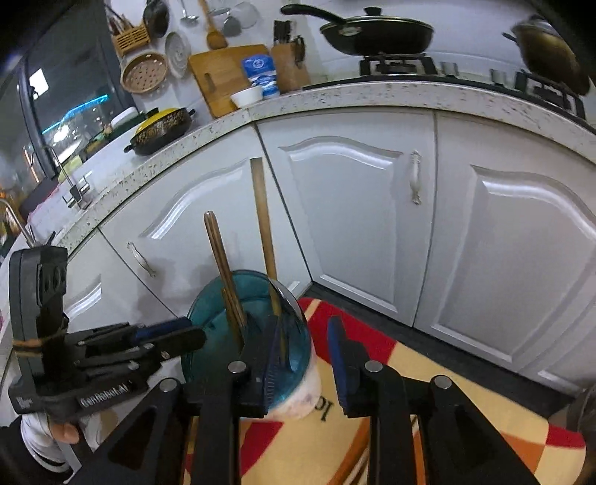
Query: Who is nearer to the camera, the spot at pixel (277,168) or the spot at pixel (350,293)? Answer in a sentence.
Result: The spot at pixel (277,168) is closer.
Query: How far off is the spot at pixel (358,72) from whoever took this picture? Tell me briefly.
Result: 67.5 cm or so.
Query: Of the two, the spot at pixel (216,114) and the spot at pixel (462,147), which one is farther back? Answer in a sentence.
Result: The spot at pixel (216,114), it's more distant.
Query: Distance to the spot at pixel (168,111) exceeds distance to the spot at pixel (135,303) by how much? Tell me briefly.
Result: Just about 12.2 cm.
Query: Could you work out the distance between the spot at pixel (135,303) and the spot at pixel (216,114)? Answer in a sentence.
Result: I'd say 64.0 cm.
